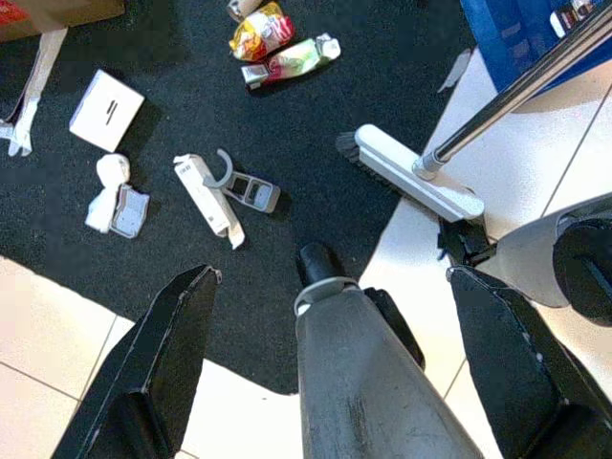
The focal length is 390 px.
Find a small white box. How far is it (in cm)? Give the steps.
Position in the image: (106, 110)
Endpoints: (88, 143), (122, 82)
Apparent size = √((122 − 88)² + (143 − 82)²) = 70 px
Actual size ≈ 10.4 cm
Depth = focal length × actual size ÷ apparent size = 390 × 10.4 ÷ 70 = 57.9 cm
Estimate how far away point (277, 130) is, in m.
0.633
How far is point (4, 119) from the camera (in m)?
0.645
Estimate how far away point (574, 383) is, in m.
0.067
